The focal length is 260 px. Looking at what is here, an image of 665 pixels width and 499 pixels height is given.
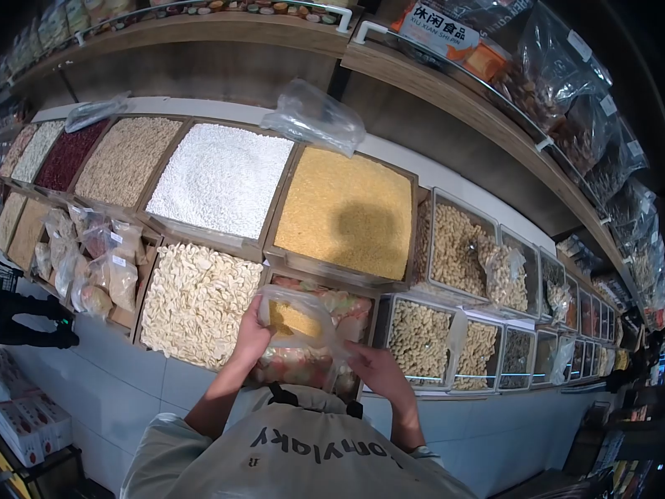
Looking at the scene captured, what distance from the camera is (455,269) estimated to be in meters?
0.705

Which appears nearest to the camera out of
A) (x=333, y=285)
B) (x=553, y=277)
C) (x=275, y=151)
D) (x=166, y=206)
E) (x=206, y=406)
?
(x=206, y=406)

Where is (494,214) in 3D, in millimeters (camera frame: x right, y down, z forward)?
(592, -135, 790)

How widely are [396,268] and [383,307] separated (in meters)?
0.277

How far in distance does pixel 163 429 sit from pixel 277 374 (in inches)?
15.01

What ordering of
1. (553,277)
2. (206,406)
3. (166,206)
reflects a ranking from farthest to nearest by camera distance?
(553,277) → (166,206) → (206,406)

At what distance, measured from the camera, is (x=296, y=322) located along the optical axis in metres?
0.562

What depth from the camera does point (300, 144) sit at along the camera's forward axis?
617mm

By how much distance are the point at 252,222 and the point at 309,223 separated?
0.135 meters

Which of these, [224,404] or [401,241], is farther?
[401,241]

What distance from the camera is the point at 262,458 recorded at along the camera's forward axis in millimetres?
229

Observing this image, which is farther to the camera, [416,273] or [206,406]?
[416,273]

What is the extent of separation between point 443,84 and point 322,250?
39.9cm

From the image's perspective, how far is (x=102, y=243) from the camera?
55.0cm

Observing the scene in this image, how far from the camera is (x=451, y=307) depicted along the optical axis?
810 mm

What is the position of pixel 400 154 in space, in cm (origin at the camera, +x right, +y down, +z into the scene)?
(21.8, -30.7, 76.0)

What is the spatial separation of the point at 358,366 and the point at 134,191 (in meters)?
0.675

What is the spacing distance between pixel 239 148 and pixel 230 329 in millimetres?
485

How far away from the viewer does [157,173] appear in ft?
1.709

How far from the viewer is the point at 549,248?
2.946 feet

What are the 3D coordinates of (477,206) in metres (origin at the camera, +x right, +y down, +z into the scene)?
(0.503, -0.157, 0.776)

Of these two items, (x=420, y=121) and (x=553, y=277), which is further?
(x=553, y=277)

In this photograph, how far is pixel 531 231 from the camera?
34.23 inches
